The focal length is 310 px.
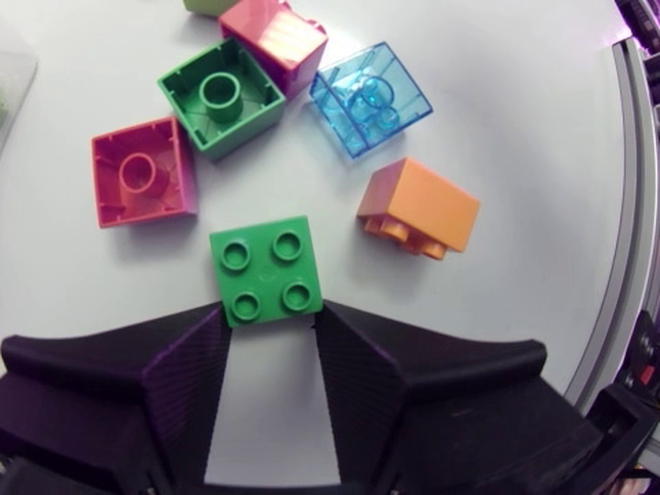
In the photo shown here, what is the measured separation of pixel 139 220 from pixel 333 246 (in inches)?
2.76

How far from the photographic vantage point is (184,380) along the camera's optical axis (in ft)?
0.182

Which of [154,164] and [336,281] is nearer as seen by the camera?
[154,164]

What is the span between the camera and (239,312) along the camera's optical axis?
0.311 feet

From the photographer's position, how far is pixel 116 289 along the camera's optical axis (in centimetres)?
10.2

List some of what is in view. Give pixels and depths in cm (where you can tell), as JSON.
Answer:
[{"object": "green four-stud brick", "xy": [264, 270], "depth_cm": 9.6}, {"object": "orange brick", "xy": [421, 208], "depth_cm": 9.3}, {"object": "clear blue brick", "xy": [369, 101]}, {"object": "red brick", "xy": [275, 39], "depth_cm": 8.0}, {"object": "pink brick", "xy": [139, 171], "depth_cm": 8.7}]

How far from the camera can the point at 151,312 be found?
0.346ft

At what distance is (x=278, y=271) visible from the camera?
0.097 m

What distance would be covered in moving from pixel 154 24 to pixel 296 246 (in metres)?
0.117

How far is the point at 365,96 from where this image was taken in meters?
0.099

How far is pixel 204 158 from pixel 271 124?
28 millimetres

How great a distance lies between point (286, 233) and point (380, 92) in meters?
0.059

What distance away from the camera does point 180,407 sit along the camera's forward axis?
0.052 m

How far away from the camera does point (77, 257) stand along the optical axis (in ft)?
0.317

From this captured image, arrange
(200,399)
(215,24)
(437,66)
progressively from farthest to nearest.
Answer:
(437,66) → (215,24) → (200,399)

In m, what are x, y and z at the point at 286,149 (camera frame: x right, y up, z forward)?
(-0.016, 0.037, 0.112)

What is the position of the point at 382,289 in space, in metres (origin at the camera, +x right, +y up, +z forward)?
(0.022, -0.017, 0.124)
